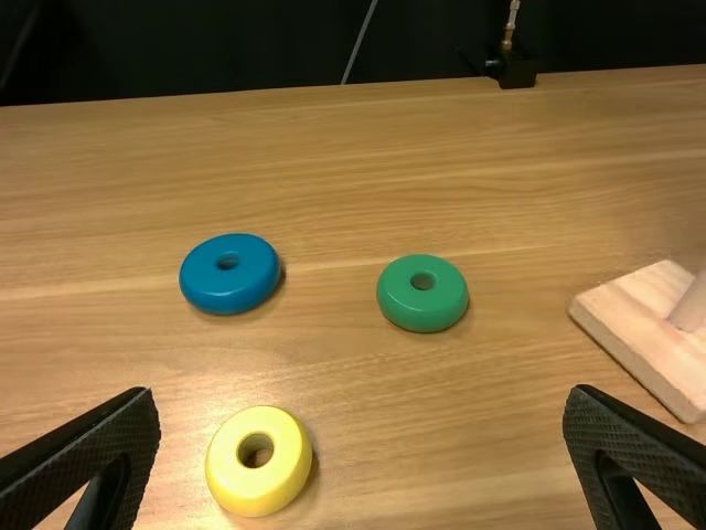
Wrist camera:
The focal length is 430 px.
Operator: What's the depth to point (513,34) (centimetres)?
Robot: 56.5
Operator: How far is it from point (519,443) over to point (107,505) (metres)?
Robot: 0.195
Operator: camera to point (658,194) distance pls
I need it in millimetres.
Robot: 371
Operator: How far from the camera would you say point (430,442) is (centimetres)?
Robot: 21.4
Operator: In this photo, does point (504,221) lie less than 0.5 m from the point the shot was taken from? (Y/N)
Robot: Y
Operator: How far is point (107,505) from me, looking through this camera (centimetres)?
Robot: 6.7
